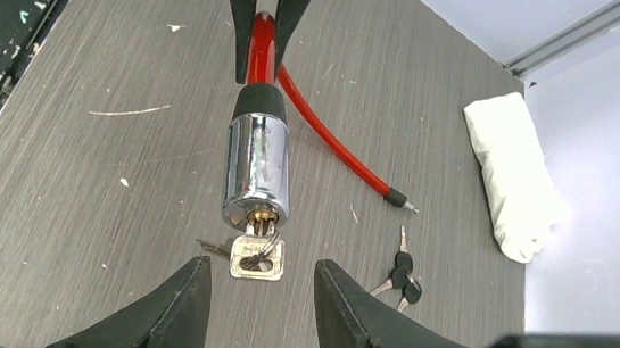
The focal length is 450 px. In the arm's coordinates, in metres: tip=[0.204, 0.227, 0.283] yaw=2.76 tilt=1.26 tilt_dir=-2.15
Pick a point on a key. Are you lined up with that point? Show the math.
Key: at (257, 258)
Spot straight below the gripper: (261, 267)
Gap right in the picture ~ -0.002 m
Gap up in the picture ~ 0.003 m
Picture right, in the arm's axes = (cos(yaw), sin(yaw)) = (cos(2.76), sin(2.76)) = (-0.928, 0.372)
Picture up, in the arm's axes = (-sin(yaw), cos(yaw)) = (-0.372, -0.928)
Move = gap right * picture right + gap up * picture up = -0.002 * (-0.928, 0.372) + 0.003 * (-0.372, -0.928) = (0.001, -0.004) m
Target = tip + move = (0.204, 0.227) + (0.001, -0.004) = (0.205, 0.223) m
Distance to move = sqrt(0.001**2 + (-0.004)**2) = 0.004 m
Lined up (within 0.02 m)? 0.004 < 0.02, so yes
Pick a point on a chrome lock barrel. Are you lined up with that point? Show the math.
Chrome lock barrel: at (257, 170)
Spot straight below the gripper: (261, 267)
Gap right in the picture ~ -0.003 m
Gap up in the picture ~ 0.034 m
Picture right, in the arm's axes = (cos(yaw), sin(yaw)) = (cos(2.76), sin(2.76)) = (-0.928, 0.372)
Picture up, in the arm's axes = (-sin(yaw), cos(yaw)) = (-0.372, -0.928)
Move = gap right * picture right + gap up * picture up = -0.003 * (-0.928, 0.372) + 0.034 * (-0.372, -0.928) = (-0.010, -0.033) m
Target = tip + move = (0.204, 0.227) + (-0.010, -0.033) = (0.194, 0.194) m
Distance to move = sqrt((-0.010)**2 + (-0.033)**2) = 0.034 m
Lined up (within 0.02 m)? 0.034 >= 0.02, so no
